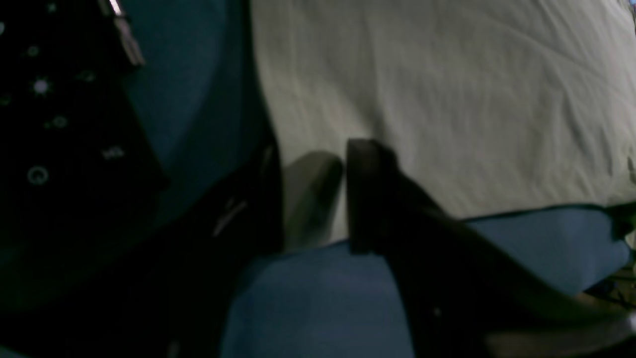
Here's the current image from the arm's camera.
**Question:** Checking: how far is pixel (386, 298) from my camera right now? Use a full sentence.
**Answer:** In camera coordinates, pixel (386, 298) has a depth of 134 millimetres.

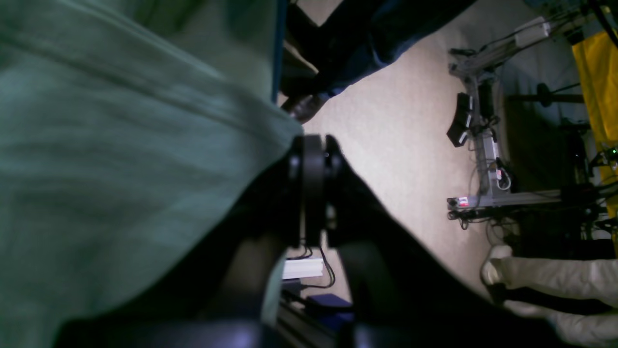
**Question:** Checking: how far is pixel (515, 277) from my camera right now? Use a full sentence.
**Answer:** In camera coordinates, pixel (515, 277) has a depth of 1420 millimetres.

